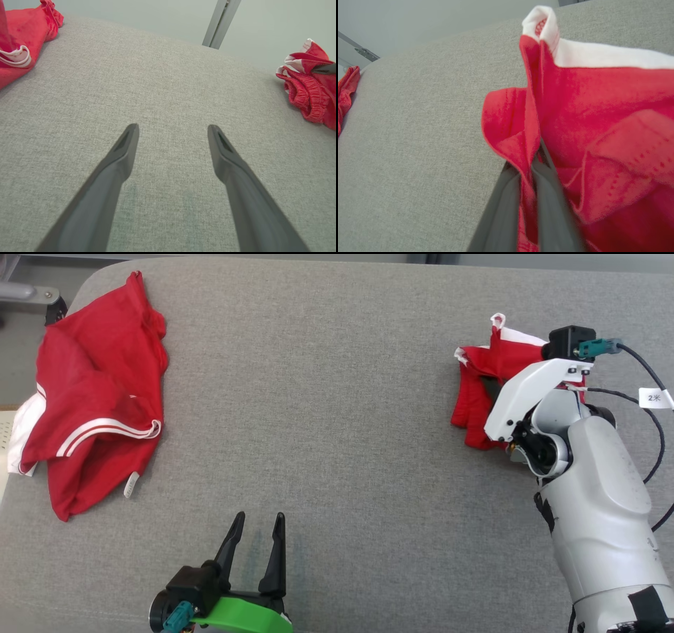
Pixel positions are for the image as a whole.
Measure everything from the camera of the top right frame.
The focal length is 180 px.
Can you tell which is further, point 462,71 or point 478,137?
point 462,71

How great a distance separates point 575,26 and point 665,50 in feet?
0.33

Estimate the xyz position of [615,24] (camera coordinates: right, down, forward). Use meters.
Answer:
(0.123, -0.115, 0.193)

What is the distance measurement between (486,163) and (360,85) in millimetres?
371

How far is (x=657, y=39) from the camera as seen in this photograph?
0.534 ft

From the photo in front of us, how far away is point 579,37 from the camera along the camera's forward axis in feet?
0.67

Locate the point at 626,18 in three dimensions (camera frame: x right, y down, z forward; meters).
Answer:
(0.135, -0.121, 0.191)

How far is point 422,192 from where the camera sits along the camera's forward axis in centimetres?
20.1

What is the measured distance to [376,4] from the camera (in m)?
0.66

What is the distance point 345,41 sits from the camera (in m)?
0.90

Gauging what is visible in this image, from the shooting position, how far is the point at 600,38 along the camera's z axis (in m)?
0.19

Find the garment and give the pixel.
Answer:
(617, 142)

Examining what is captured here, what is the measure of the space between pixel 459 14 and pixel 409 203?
2.000 ft

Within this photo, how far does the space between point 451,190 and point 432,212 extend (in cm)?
2.9

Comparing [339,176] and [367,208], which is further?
[339,176]

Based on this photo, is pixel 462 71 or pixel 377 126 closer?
pixel 462 71

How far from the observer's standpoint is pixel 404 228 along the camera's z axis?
195 mm

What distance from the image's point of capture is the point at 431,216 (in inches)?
7.27
